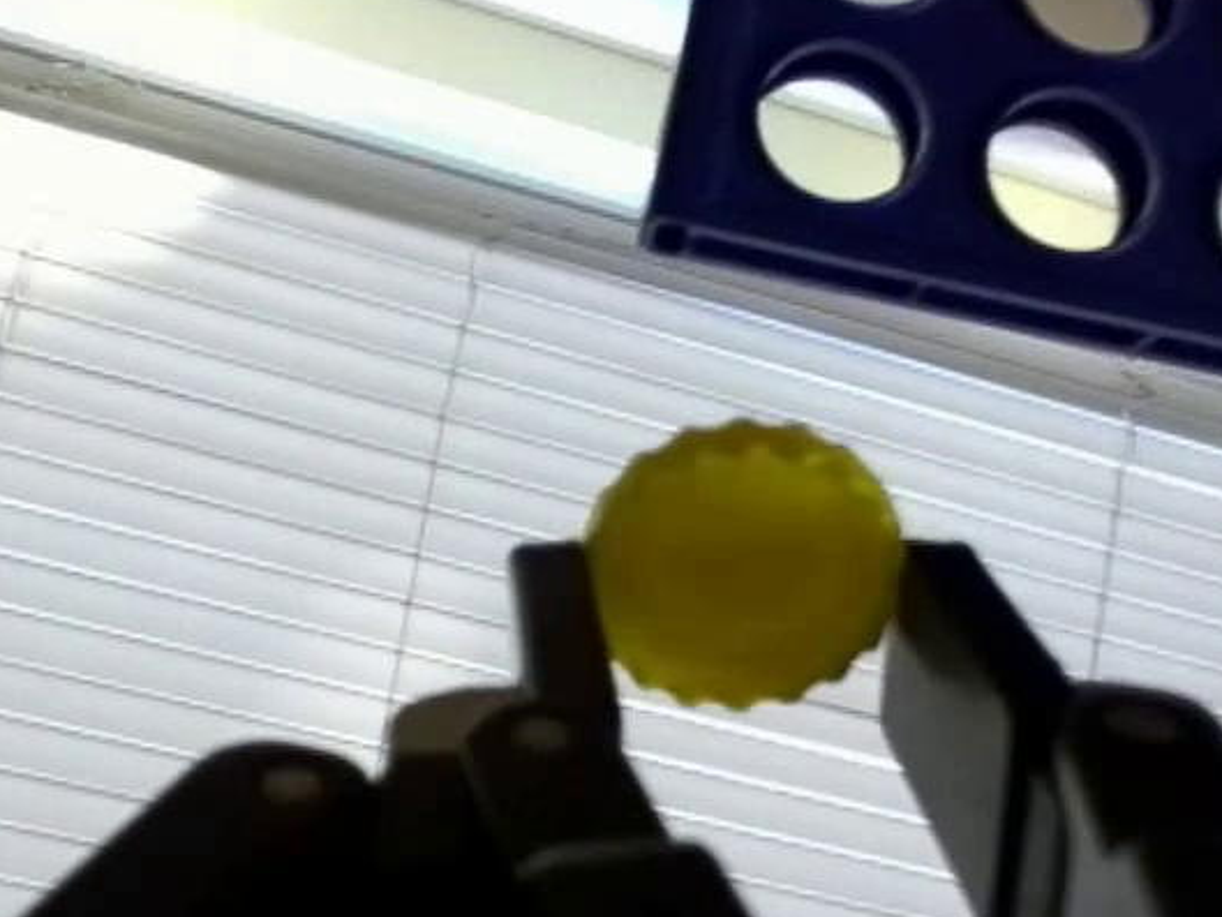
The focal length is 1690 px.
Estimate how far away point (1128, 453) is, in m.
0.81
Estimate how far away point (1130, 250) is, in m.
0.25
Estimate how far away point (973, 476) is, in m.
0.80
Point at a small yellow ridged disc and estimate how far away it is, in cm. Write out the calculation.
Pixel: (740, 518)
Edge pixels: (719, 428), (775, 697)
Size in pixels = √((775 - 719)² + (697 - 428)²) = 275 px
True size ≈ 2.7 cm
Distance from the camera = focal length · true size / size in pixels = 1690 · 2.7 / 275 = 16.6 cm
